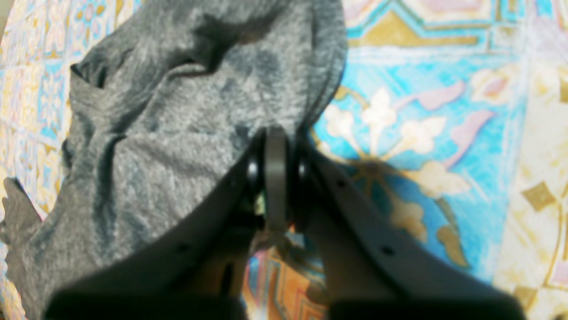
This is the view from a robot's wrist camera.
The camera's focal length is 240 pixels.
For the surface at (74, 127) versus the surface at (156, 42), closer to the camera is the surface at (156, 42).
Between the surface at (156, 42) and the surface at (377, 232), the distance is 0.144 m.
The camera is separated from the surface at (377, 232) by 0.061 m.
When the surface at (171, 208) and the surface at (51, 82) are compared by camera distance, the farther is the surface at (51, 82).
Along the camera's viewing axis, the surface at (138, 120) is 0.156 m out.
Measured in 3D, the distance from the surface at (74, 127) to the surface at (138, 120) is 0.089 m.
